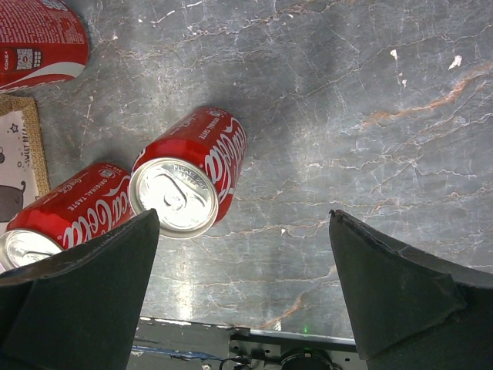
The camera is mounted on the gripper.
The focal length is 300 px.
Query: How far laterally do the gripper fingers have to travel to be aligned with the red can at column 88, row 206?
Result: 12.0 centimetres to the left
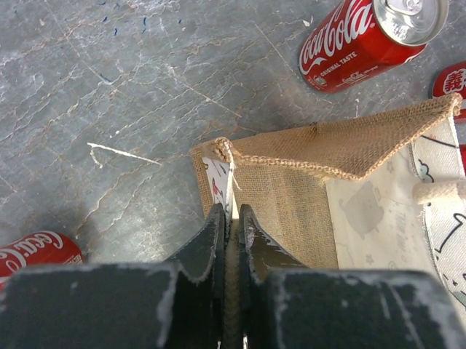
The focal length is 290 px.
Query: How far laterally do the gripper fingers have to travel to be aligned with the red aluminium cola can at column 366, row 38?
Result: 8.8 centimetres to the right
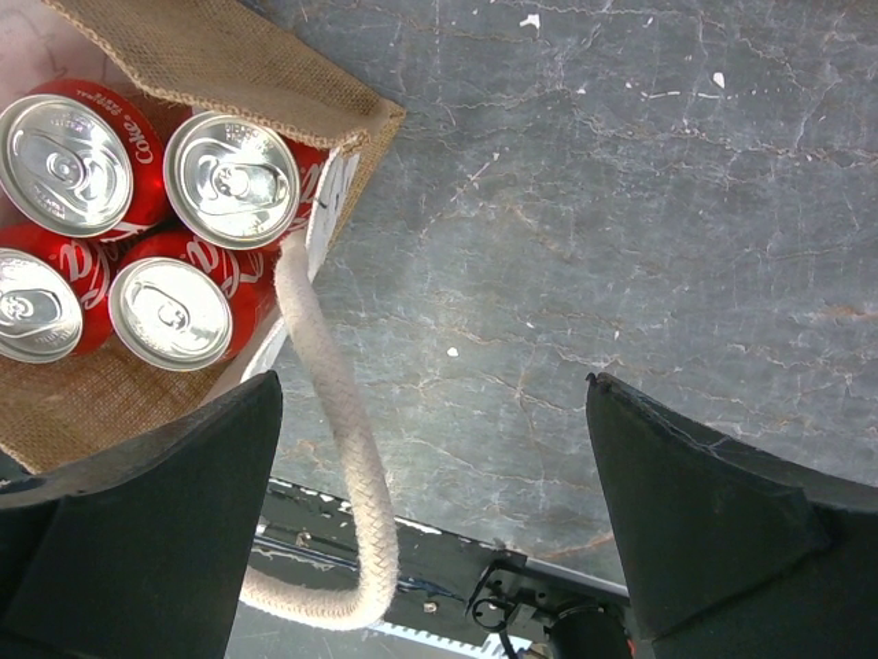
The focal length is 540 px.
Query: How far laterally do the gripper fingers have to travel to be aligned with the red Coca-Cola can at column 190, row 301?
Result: 10.5 centimetres to the left
